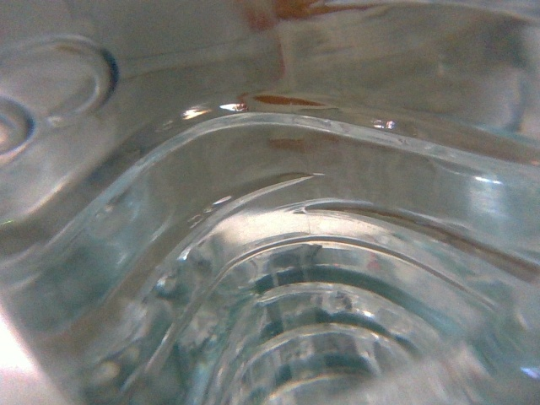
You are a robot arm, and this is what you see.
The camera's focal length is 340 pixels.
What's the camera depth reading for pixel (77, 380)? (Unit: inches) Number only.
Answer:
5.6
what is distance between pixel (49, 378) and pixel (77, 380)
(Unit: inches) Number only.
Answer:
0.4
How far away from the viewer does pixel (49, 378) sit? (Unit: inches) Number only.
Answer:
5.6
